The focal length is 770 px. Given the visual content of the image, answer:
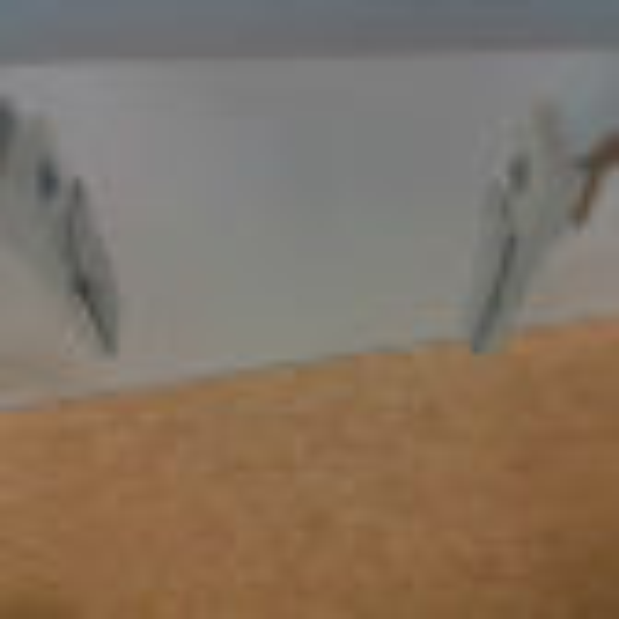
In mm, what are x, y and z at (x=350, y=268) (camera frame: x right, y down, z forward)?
(20, -25, 474)

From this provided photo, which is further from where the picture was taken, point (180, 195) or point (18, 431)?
point (18, 431)

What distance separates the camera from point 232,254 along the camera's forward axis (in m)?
0.459

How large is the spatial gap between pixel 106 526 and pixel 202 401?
0.096m

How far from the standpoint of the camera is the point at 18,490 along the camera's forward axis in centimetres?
45.9

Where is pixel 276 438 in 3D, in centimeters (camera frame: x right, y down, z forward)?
(-2.4, 7.8, 46.8)

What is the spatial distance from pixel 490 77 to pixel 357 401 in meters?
0.210

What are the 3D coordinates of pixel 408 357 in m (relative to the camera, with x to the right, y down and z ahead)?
(0.060, 0.031, 0.503)

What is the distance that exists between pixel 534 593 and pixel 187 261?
0.261m

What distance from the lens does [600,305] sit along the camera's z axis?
0.518 meters

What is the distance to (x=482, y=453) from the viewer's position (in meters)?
0.450

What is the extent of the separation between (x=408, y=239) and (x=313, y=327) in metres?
0.087

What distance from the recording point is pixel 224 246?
1.496ft

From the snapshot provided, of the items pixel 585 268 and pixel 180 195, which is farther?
pixel 585 268

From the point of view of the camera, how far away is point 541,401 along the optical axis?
47.1 centimetres

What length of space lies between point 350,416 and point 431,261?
10.8cm

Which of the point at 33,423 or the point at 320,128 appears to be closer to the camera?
the point at 320,128

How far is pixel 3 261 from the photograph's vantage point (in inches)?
17.29

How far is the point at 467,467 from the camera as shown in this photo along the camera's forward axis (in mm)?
444

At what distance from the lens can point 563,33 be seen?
0.489 metres

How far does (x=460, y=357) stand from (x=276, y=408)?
123 mm
